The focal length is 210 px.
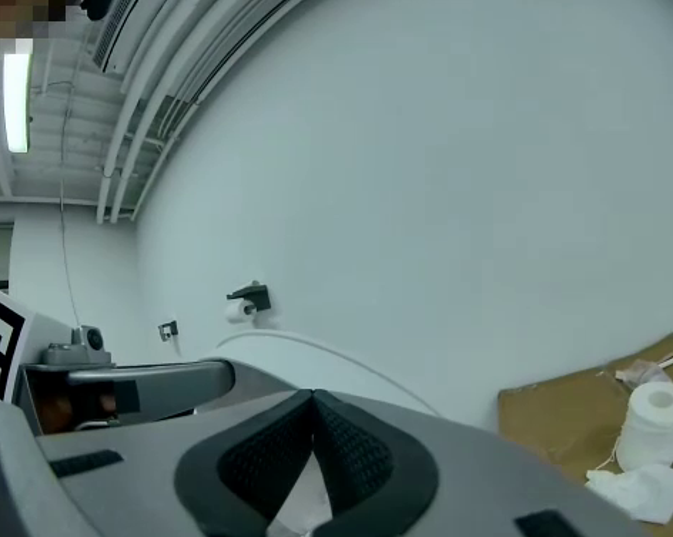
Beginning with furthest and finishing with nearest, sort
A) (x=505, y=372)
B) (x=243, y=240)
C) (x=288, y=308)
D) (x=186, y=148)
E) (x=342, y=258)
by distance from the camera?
(x=186, y=148)
(x=243, y=240)
(x=288, y=308)
(x=342, y=258)
(x=505, y=372)

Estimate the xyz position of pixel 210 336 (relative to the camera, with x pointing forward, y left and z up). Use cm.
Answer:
(107.1, 72.2, -39.1)

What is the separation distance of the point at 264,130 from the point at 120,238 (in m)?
2.495

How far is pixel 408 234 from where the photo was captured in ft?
1.875

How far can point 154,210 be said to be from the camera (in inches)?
63.23

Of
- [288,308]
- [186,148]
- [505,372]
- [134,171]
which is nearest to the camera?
[505,372]

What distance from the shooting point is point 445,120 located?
1.676 ft

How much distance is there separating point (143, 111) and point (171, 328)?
66.28 inches

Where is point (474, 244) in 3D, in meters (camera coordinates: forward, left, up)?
(0.492, -0.340, 0.063)

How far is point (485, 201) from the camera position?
476mm

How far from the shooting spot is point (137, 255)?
6.454ft

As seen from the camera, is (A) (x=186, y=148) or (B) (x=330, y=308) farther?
(A) (x=186, y=148)

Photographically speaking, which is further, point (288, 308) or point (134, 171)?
point (134, 171)

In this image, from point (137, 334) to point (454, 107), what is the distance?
10.145 ft

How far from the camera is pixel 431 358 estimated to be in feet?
1.752

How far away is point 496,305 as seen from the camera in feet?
1.515

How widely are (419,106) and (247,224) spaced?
0.782 metres

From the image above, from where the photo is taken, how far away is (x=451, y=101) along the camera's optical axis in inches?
19.59

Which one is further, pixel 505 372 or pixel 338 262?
pixel 338 262

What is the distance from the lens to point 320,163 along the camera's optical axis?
0.708 meters

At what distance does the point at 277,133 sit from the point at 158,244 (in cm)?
152.3

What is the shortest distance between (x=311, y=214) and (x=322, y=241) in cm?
10.7

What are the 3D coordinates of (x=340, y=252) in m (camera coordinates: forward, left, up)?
(0.673, -0.012, 0.049)
